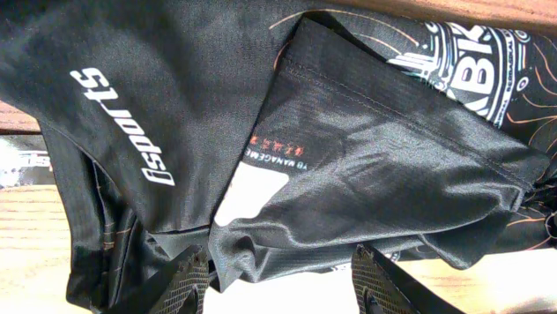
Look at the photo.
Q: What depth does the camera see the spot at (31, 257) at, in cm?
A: 16.8 centimetres
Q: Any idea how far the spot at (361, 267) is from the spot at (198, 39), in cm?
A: 9.8 centimetres
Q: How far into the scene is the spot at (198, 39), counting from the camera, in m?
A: 0.107 metres
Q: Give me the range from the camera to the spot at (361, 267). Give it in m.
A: 0.086 metres
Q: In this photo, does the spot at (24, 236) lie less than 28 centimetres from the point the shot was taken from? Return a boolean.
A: true
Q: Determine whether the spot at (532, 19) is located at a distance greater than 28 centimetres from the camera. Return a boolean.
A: false
